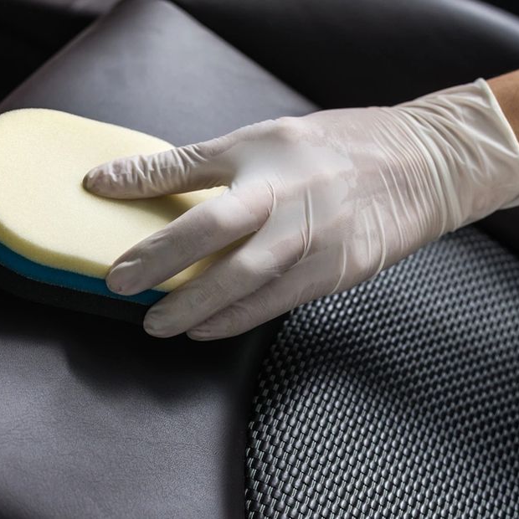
Input: Give me the depth of the oval applicator pad at pixel [57, 212]. Report lengths in millimetres.
Output: 489
Input: In three-dimensional space, how far apart are the white latex glove at pixel [314, 203] and the oval applicator pad at pixel [57, 212] in millimetres?
Output: 133
Input: how far the spot at [382, 138] from the spot at [406, 326]
Report lengths in millimetres.
Output: 103
Input: For this image, determine the depth of the white latex glove. Report lengths in millimetres.
Output: 531
Input: Of the spot at [39, 232] and the spot at [406, 326], which sits deeper in the scene?
Output: spot at [406, 326]
Input: What's the z-distance of the spot at [382, 138] from the camera in millimetres?
Output: 573
